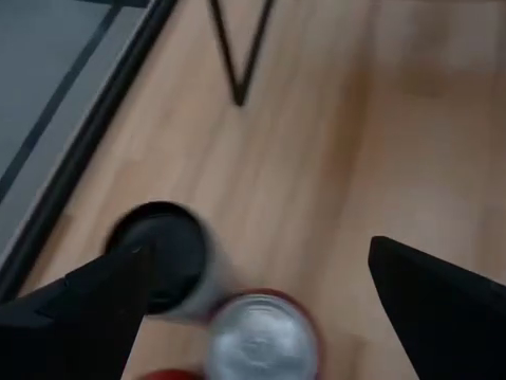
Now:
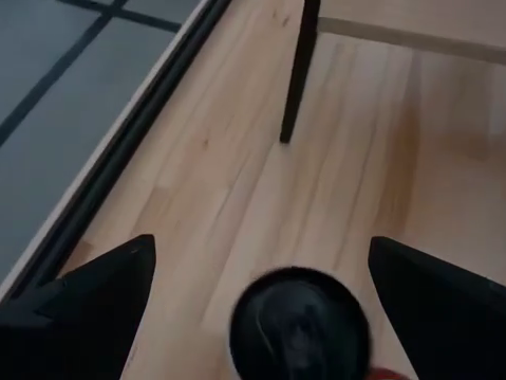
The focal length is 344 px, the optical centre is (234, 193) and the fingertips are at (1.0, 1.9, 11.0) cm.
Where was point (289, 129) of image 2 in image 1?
[243, 93]
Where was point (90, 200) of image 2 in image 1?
[68, 176]
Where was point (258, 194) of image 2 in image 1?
[214, 156]
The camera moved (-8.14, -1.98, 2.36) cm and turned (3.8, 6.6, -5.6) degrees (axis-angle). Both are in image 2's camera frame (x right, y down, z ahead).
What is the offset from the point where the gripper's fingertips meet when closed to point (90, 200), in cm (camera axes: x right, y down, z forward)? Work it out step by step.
Match in image 1: (68, 176)
Lens distortion: small
With the camera's turn undone = (68, 176) rotated by (-3.8, -6.6, 5.6) degrees = (18, 179)
Disparity in x = 18 - 90 = -72 px
Pixels from centre = 18 - 234 = -216 px
Depth = (focal length * move right - pixels from centre * move ahead) / disparity = (344 * (-8.14) - (-216) * 2.36) / (-72) = (-2800.16 - (-509.76)) / (-72) = -2290.4 / (-72) = 31.8 cm
Right of the camera = (x - centre x) * depth / focal length = (90 - 234) * 31.8 / 344 = -13.3 cm
Down from the camera = (y - centre y) * depth / focal length = (200 - 193) * 31.8 / 344 = 0.6 cm
Offset = (right, down, depth) - fingertips = (-13.3, 0.6, 31.8) - (1.0, 1.9, 11.0) = (-14.3, -1.3, 20.8) cm
Would closing now pinch that exact spot? no
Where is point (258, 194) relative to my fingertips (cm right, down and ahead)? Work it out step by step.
Match in image 1: (214, 156)
Lens distortion: small
With the camera's turn undone = (214, 156) rotated by (-3.8, -6.6, 5.6) degrees = (177, 175)
Disparity in x = 177 - 258 = -81 px
Pixels from centre = 177 - 234 = -57 px
Depth = (focal length * move right - pixels from centre * move ahead) / disparity = (344 * (-8.14) - (-57) * 2.36) / (-81) = (-2800.16 - (-134.52)) / (-81) = -2665.64 / (-81) = 32.9 cm
Right of the camera = (x - centre x) * depth / focal length = (258 - 234) * 32.9 / 344 = 2.3 cm
Down from the camera = (y - centre y) * depth / focal length = (194 - 193) * 32.9 / 344 = 0.1 cm
Offset = (right, down, depth) - fingertips = (2.3, 0.1, 32.9) - (1.0, 1.9, 11.0) = (1.3, -1.8, 21.9) cm
Would closing now pinch that exact spot? no
